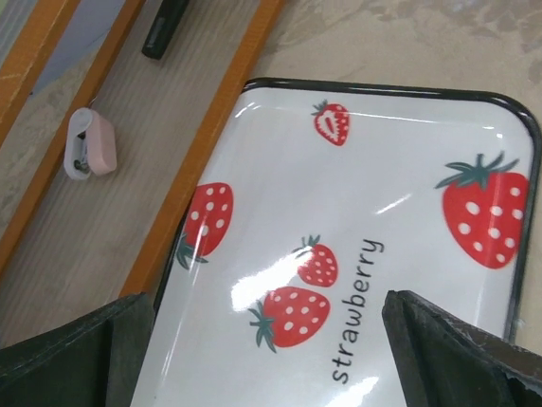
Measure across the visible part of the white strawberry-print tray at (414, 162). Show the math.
Actual size ≈ 26.5 cm
Opposite edges: (171, 253), (517, 305)
Size in the image = sqrt((517 - 171)^2 + (305 - 253)^2) = 350 px
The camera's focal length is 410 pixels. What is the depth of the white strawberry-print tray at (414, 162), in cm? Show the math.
Distance from the camera = focal length * actual size / size in the image = 410 * 26.5 / 350 = 31.0 cm
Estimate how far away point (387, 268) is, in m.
0.303
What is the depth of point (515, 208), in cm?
27.9
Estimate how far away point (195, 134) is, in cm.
38.3
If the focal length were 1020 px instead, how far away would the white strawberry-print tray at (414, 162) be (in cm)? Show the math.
Distance from the camera = focal length * actual size / size in the image = 1020 * 26.5 / 350 = 77.2 cm
